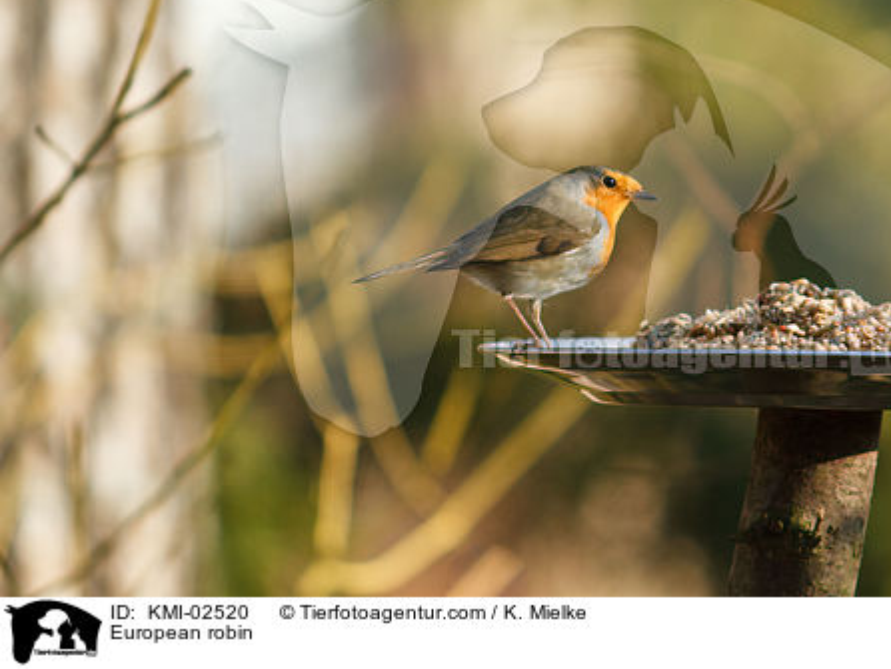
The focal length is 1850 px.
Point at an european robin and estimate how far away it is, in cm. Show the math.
Location: (538, 240)
Opposite edges: (354, 280), (646, 192)
Apparent size = √((646 - 354)² + (280 - 192)²) = 305 px
Physical size ≈ 14.3 cm
Depth = focal length · physical size / apparent size = 1850 · 14.3 / 305 = 86.7 cm
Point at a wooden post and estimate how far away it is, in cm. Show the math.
Location: (806, 504)
Opposite edges: (780, 596), (834, 412)
Apparent size = √((834 - 780)² + (596 - 412)²) = 192 px
Physical size ≈ 8.6 cm
Depth = focal length · physical size / apparent size = 1850 · 8.6 / 192 = 82.9 cm
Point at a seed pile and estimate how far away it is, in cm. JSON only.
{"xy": [822, 324], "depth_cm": 81.4}
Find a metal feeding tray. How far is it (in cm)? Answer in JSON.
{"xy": [800, 374], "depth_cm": 75.0}
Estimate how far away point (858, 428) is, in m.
0.841
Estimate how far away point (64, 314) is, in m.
1.122
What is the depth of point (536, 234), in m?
0.870
